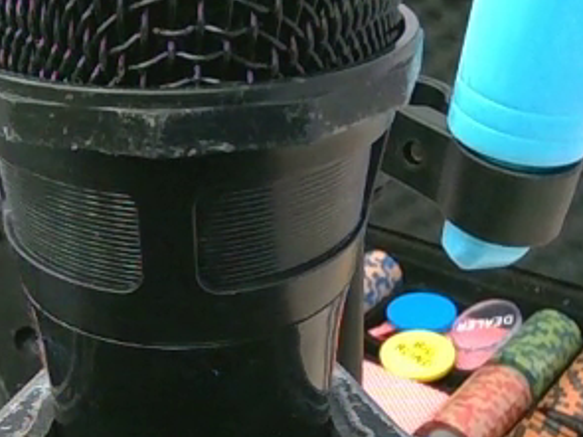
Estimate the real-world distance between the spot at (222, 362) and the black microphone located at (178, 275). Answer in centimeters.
about 1.3 cm
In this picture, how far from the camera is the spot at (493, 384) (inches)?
about 20.7 in
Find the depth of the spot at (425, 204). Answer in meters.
about 0.700 m
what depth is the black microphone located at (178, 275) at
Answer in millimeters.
about 89 mm
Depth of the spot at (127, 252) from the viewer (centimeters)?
about 8.7 cm
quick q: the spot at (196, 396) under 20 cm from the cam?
yep
